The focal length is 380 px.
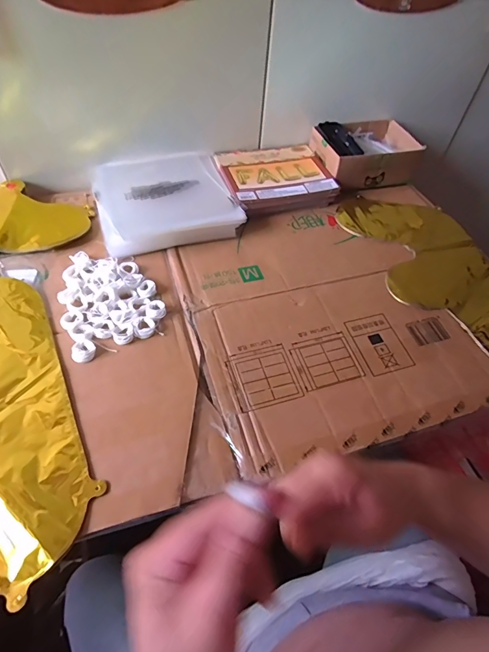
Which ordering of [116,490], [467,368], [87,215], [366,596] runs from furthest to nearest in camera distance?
[87,215], [467,368], [366,596], [116,490]

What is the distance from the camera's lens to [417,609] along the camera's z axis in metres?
0.448

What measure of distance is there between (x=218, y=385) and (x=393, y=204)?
20.95 inches

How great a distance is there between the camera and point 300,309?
56.2cm

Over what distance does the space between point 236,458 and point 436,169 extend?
99.4 centimetres

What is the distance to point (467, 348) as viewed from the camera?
55.2 centimetres

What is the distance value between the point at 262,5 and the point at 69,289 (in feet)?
1.747

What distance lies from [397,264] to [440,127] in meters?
0.495

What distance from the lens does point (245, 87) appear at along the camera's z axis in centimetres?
70.3

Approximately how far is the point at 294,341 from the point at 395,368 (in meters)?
0.142

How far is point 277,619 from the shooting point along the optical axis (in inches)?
17.46

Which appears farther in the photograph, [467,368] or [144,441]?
[467,368]

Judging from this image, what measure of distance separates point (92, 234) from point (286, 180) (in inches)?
14.12

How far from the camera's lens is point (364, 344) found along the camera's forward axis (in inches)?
21.03

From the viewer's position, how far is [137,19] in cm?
56.3

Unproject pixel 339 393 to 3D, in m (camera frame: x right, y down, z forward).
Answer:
(0.121, 0.086, 0.487)

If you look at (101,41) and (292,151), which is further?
(292,151)

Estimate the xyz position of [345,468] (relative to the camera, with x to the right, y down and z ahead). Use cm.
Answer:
(7.2, 10.1, 27.1)

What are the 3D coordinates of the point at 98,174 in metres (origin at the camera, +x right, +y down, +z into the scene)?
(-0.263, -0.272, 0.700)

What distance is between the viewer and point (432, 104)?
851 mm

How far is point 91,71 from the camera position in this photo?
1.950 ft

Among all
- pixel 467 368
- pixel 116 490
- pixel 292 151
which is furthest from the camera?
pixel 292 151

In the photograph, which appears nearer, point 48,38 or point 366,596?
point 366,596
